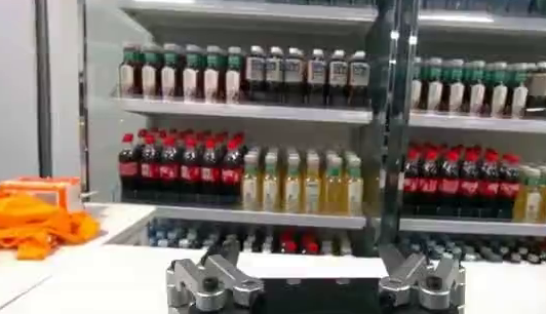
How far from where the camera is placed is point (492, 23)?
1.113 meters

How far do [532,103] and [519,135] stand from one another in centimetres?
32.9

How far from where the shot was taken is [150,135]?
126.4 cm

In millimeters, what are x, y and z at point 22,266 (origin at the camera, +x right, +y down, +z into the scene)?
(-405, 177, 563)

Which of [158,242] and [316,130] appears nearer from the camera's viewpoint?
[158,242]

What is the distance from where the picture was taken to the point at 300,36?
1370 millimetres

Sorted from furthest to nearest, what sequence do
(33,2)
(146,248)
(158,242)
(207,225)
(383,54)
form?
(33,2), (207,225), (158,242), (383,54), (146,248)

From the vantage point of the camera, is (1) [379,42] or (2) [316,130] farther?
(2) [316,130]

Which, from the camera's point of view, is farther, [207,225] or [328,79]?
[207,225]

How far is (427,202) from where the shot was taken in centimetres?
115.7

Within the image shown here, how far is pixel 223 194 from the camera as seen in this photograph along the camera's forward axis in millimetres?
1195

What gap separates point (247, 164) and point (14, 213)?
0.652 metres

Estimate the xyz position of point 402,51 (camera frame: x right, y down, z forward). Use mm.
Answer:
(393, -318, 1007)

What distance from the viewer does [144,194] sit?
1.197 meters

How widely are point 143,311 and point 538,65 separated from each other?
1.395 metres

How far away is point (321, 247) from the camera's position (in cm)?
127.4

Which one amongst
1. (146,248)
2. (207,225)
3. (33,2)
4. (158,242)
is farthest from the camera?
(33,2)

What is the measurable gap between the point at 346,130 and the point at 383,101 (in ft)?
1.204

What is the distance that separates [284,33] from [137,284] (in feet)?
3.644

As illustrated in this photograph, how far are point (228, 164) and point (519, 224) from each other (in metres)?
1.023

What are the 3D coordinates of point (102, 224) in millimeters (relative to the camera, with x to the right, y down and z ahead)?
(-392, 155, 794)

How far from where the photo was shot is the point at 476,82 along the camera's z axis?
114.2cm

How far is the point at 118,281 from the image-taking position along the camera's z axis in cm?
52.6
